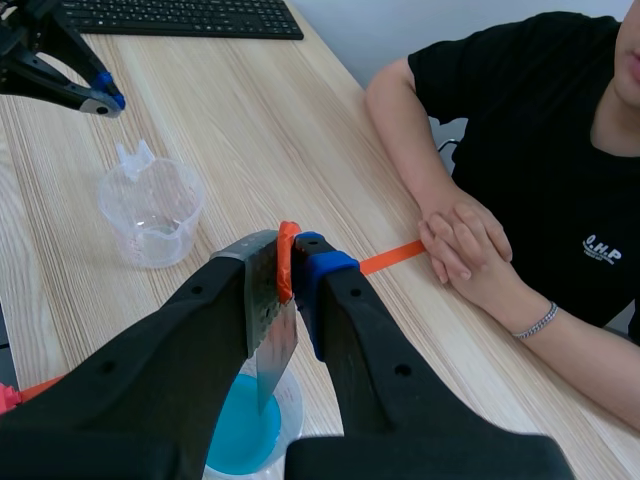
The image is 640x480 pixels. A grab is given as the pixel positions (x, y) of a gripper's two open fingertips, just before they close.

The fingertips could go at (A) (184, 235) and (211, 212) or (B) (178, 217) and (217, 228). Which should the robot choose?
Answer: B

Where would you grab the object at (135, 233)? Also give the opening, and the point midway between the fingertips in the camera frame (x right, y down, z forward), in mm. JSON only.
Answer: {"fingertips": [[173, 221], [220, 226]], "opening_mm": 46, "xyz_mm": [-129, -14, 392]}

